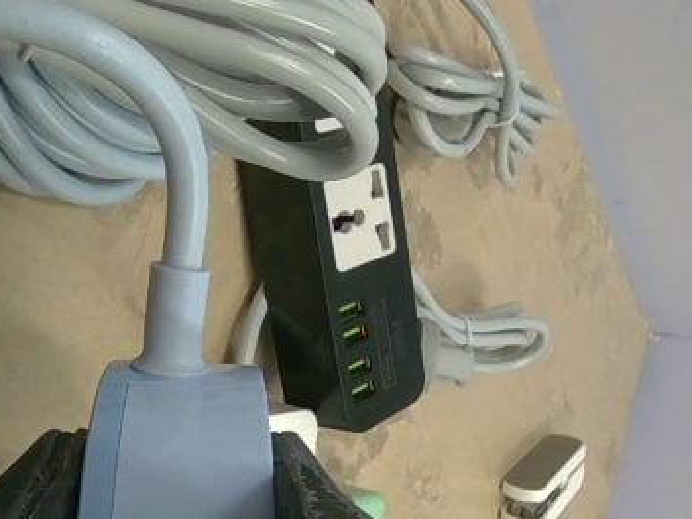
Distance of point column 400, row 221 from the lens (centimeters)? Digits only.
32.7

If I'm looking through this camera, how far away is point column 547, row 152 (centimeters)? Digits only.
60.6

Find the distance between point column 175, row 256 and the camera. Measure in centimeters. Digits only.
13.9

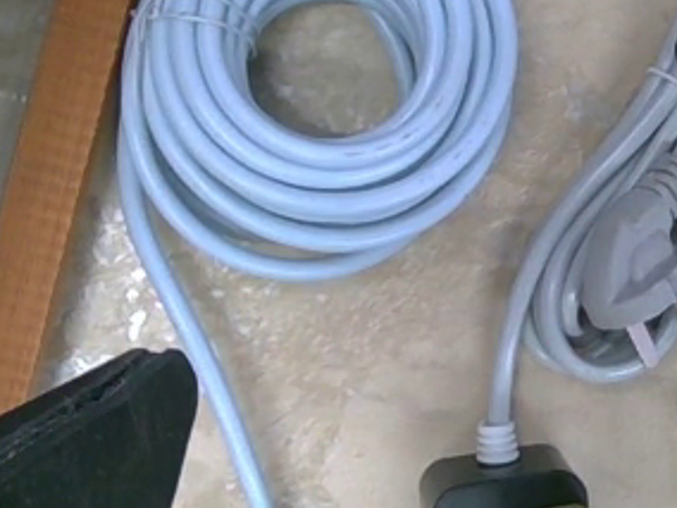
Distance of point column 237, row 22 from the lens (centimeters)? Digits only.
29.3

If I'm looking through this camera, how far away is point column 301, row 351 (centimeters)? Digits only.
33.7

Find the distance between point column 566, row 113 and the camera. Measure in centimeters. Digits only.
33.4

